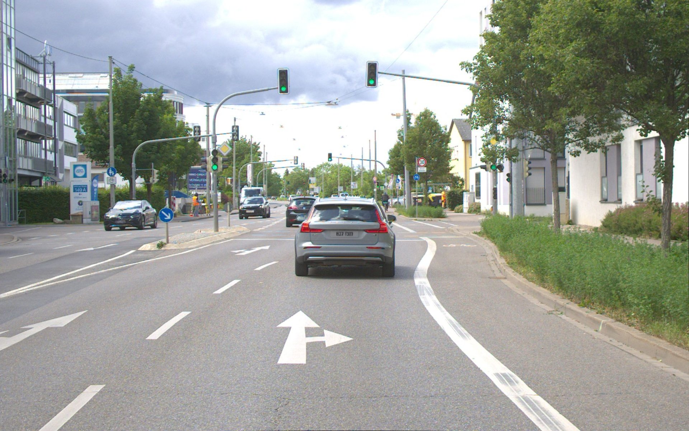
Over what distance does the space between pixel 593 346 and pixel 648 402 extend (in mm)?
3463

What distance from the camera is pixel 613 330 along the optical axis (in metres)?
13.7

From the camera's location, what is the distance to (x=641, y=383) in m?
10.2

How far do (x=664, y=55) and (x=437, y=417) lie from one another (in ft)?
41.5

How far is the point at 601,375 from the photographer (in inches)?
421

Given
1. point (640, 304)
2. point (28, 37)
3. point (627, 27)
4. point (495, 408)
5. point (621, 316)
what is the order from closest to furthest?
point (495, 408) < point (640, 304) < point (621, 316) < point (627, 27) < point (28, 37)

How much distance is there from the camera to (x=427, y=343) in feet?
42.1

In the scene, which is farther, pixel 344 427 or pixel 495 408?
pixel 495 408

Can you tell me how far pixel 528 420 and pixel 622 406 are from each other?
0.99m

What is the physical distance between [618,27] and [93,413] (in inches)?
412

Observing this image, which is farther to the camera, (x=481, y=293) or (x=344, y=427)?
(x=481, y=293)

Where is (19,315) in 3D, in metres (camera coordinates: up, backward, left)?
(-1.32, -15.59, 4.09)

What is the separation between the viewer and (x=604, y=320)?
1423 cm

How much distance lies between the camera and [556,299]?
17365mm

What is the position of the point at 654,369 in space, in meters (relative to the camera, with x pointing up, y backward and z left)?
(-1.41, -11.01, -2.80)

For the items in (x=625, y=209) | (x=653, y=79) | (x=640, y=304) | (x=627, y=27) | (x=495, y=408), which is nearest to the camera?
(x=495, y=408)

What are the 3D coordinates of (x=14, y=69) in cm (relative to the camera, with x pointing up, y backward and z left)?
(826, -7251, 1929)

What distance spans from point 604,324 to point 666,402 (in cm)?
497

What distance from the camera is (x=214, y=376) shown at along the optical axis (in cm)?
1025

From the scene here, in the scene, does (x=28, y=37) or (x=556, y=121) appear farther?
(x=28, y=37)

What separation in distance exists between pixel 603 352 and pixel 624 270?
104 inches

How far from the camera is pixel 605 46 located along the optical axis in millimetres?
17292

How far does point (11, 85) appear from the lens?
237ft
